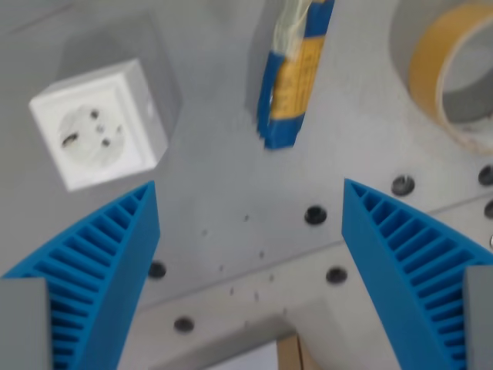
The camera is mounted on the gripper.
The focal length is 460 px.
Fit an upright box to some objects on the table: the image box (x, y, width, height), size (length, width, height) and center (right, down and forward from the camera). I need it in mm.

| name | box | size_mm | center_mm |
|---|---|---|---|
| white power socket | [30, 59, 138, 132] | [65, 65, 50] | [-95, -42, 315] |

